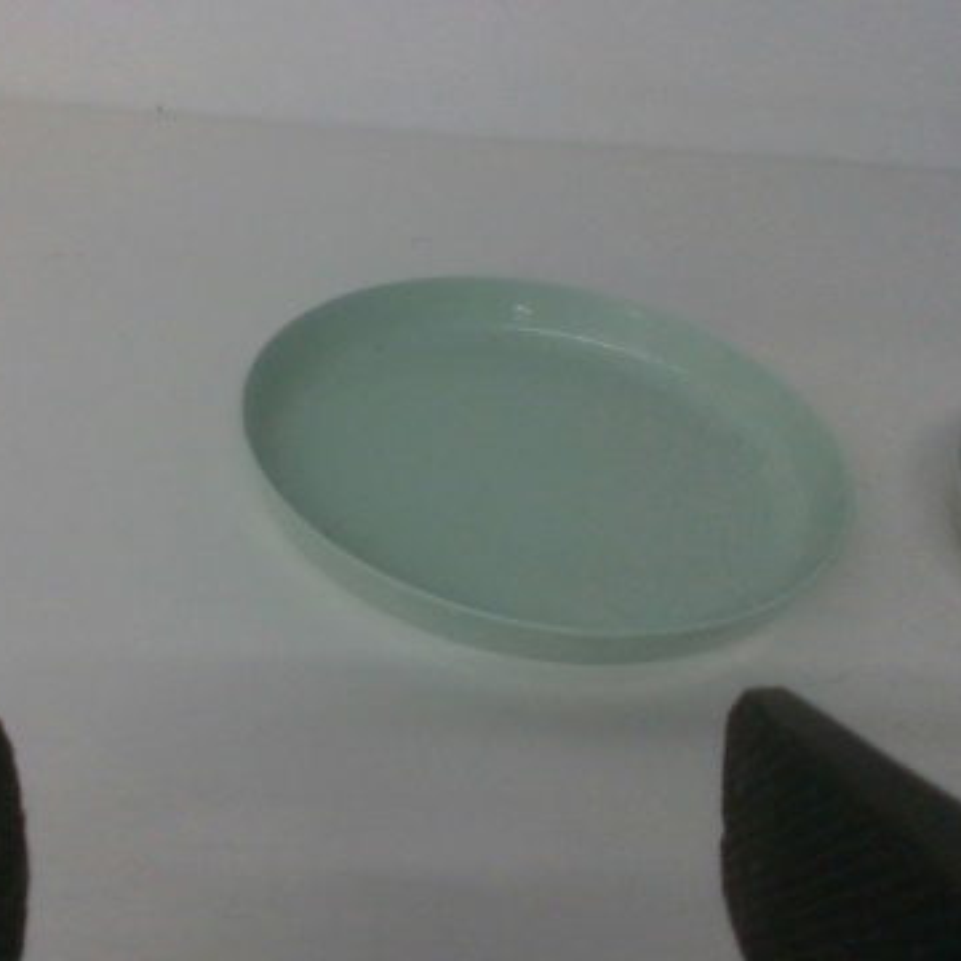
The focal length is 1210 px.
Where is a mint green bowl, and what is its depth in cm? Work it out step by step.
Pixel: (551, 476)
Endpoints: (243, 411), (842, 531)
Apparent size = √((842 − 243)² + (531 − 411)²) = 611 px
Actual size ≈ 18.1 cm
Depth = focal length × actual size / apparent size = 1210 × 18.1 / 611 = 35.8 cm
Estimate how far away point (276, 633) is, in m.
0.316
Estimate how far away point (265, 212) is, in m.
0.522
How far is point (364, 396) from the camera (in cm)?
40.3
